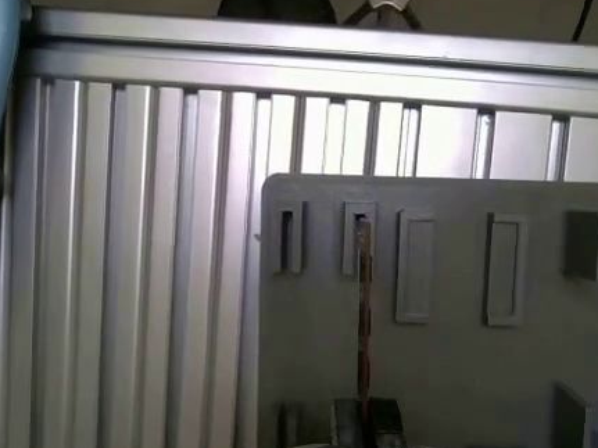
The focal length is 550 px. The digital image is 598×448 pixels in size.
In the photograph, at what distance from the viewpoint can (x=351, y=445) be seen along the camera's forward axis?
12.9 cm

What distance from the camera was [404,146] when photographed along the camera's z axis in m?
0.293

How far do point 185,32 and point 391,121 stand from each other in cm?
12.0

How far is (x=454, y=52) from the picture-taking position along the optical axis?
0.289 metres

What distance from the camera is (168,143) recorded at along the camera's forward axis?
0.995ft

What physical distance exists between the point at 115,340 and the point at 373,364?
0.145 metres

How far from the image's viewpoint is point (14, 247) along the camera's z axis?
1.023 ft

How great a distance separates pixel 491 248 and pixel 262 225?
0.120 meters

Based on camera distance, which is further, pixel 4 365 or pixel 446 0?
pixel 446 0

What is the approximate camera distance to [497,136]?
0.948ft

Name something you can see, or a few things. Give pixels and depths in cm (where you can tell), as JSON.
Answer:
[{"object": "grey tray", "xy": [457, 372], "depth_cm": 28.8}, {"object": "ram", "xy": [362, 315]}]

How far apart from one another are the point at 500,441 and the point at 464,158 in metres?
0.154

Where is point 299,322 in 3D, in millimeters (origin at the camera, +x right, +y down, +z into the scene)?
(0, 53, 293)

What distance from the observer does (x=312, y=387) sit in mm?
294

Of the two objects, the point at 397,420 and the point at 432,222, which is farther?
the point at 432,222

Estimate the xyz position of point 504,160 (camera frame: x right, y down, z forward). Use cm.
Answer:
(10.9, -3.4, 28.9)

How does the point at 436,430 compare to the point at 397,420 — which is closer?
the point at 397,420

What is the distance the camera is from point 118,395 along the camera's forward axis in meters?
0.310
